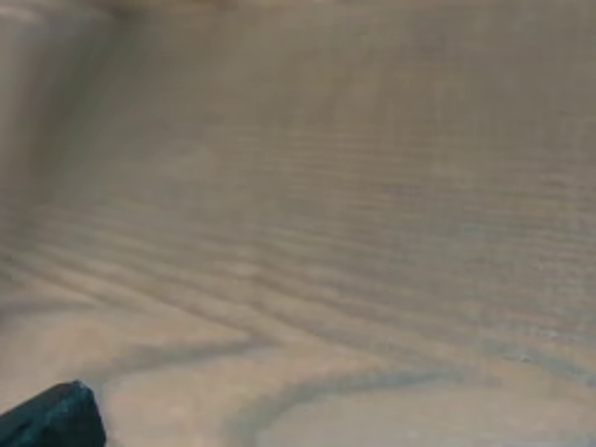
Q1. Please report the distance between the lens and the spot at pixel (526,252). Use millimetres.
A1. 288

Q2. Please report the distance between the lens and the spot at pixel (425,125). Use millimetres.
A2. 339

Q3. Please report the distance between the lens and the spot at pixel (462,17). Use millimetres.
A3. 351

Q4. Please report the distance between the lens and the spot at pixel (8,179). Use millimetres.
A4. 508

